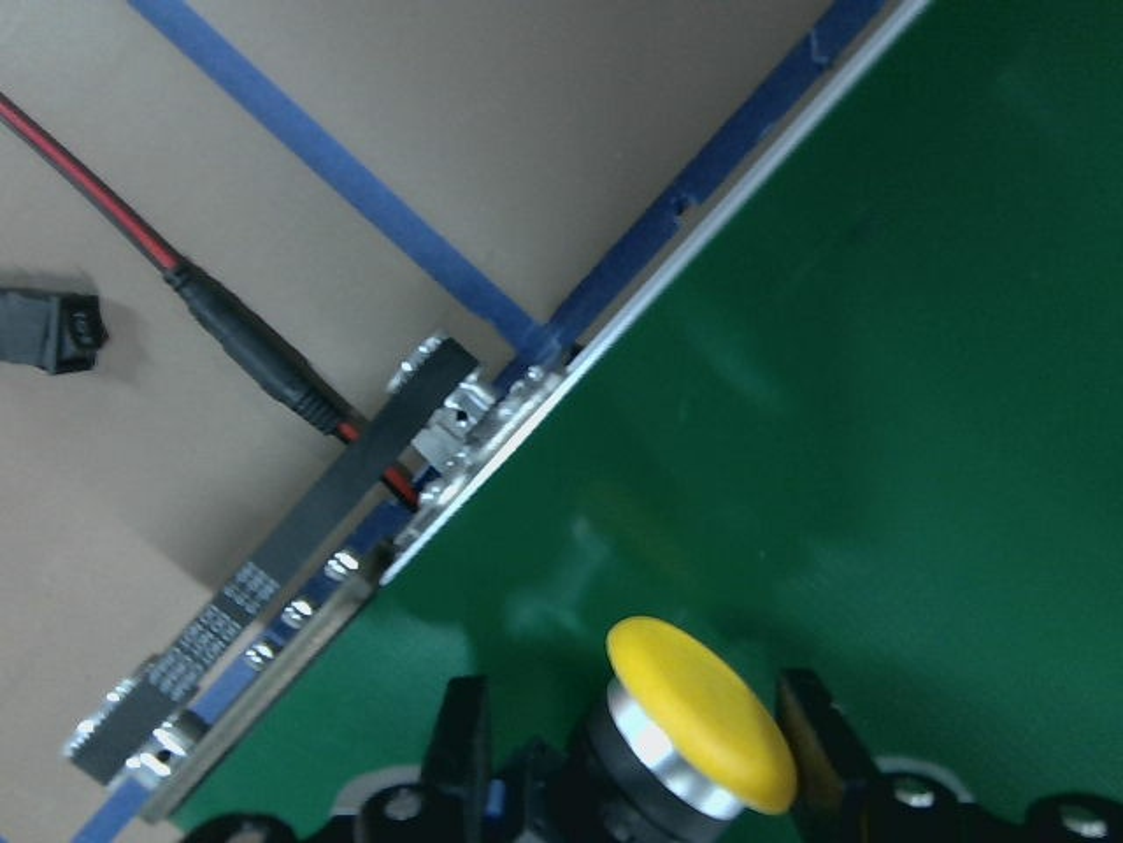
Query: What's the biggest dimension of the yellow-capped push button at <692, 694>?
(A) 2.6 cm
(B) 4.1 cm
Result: (B)
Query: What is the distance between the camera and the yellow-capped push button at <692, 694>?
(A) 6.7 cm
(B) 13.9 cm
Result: (B)
